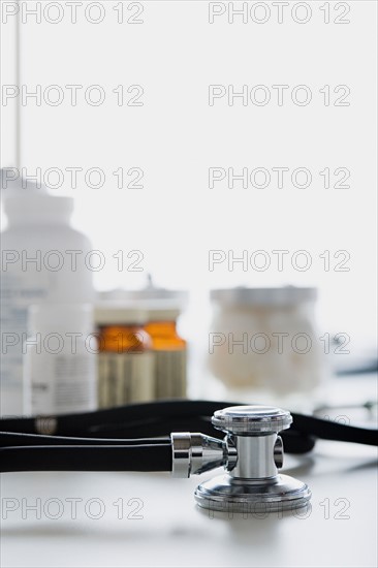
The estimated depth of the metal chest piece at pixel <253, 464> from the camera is 525 millimeters.
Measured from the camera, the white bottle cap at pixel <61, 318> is 713 millimeters away.
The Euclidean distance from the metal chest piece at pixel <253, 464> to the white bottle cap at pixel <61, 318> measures 222 millimeters.
